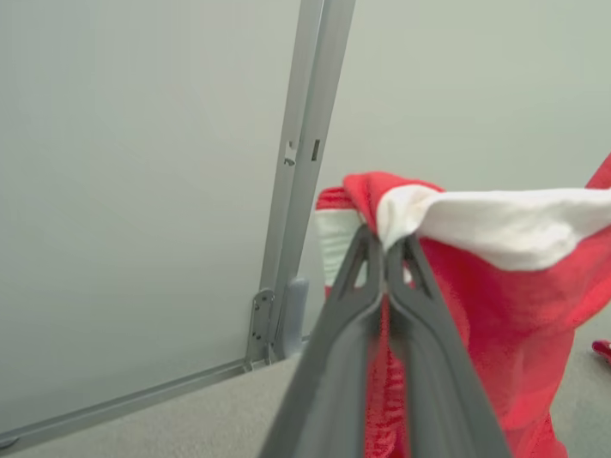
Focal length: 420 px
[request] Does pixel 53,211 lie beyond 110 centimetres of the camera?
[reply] no
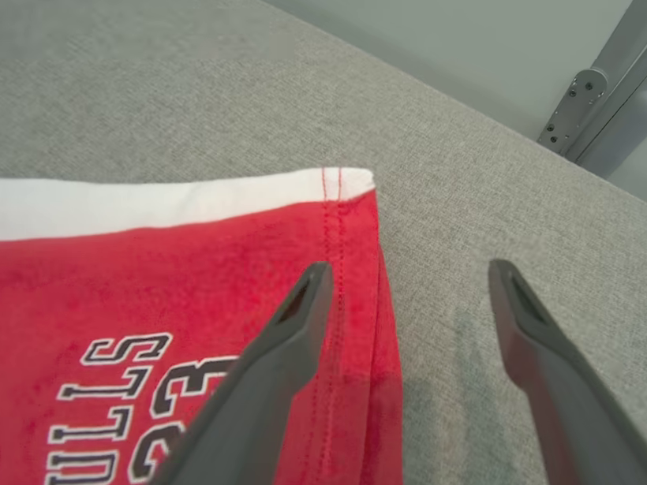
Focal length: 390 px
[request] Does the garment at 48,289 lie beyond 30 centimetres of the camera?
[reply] no
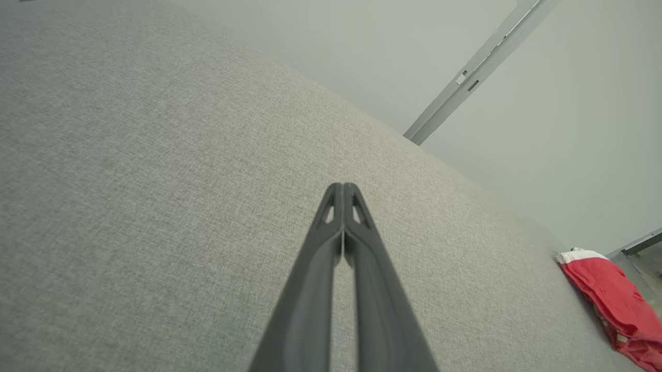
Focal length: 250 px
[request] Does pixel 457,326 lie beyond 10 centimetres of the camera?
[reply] yes
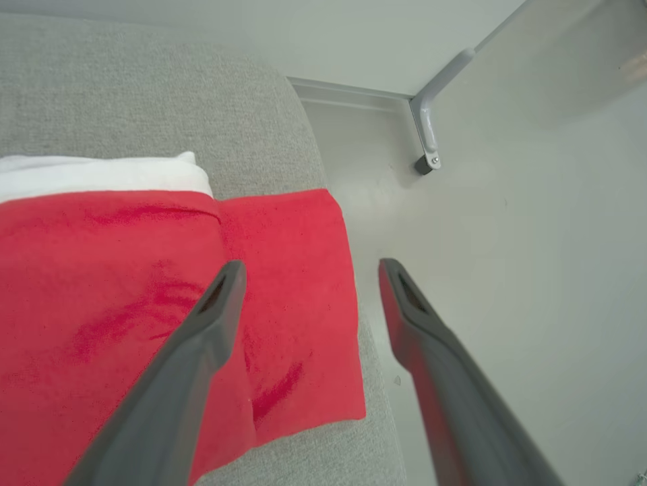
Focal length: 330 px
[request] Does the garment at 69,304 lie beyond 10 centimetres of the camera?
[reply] yes
